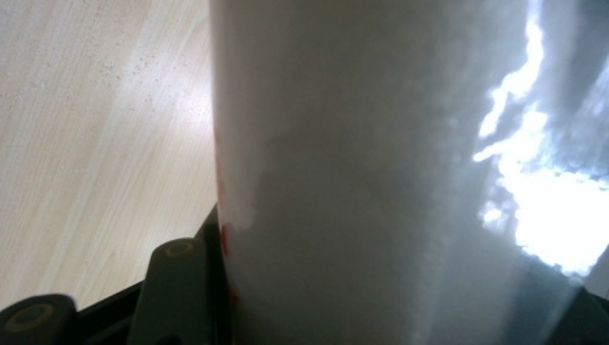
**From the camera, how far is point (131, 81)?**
Estimated at 8.6in.

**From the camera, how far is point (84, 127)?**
Estimated at 7.6in.

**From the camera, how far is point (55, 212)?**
Estimated at 7.6in.

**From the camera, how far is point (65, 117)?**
Estimated at 7.0in.

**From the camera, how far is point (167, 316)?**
Estimated at 2.1in.

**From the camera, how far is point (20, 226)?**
Estimated at 6.9in.

